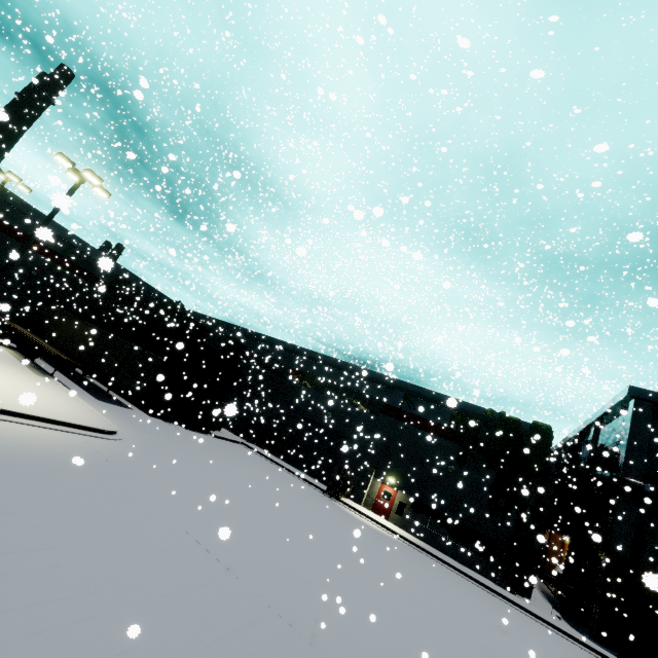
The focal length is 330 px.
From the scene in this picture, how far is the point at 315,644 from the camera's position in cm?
743

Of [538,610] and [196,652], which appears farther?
[538,610]

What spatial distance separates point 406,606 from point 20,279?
40.2 m

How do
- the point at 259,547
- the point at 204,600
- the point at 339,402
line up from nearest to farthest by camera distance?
1. the point at 204,600
2. the point at 259,547
3. the point at 339,402

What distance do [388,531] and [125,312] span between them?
37.1 m

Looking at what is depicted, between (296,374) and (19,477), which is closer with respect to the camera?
(19,477)

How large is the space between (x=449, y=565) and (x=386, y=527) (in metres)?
4.43

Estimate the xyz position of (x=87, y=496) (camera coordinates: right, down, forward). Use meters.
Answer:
(-6.66, 4.62, 9.09)

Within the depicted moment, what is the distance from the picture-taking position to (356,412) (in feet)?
99.3

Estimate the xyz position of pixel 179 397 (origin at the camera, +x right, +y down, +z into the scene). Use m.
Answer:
(-11.58, 5.29, 25.47)

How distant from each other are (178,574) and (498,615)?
54.6 feet

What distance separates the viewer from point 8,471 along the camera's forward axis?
27.8 ft

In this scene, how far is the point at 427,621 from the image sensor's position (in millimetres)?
11445

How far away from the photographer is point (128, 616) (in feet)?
19.0

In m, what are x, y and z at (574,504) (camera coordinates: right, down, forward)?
(24.39, 17.43, 32.72)

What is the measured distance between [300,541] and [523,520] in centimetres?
1500

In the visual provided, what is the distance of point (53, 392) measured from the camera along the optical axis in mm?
16859

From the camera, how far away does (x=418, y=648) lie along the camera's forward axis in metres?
9.41

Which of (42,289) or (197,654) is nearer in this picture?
(197,654)

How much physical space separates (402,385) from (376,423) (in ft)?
13.4

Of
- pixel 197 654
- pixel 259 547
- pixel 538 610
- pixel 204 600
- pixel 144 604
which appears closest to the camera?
pixel 197 654

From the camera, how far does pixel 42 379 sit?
18344mm

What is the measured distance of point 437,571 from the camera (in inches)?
743
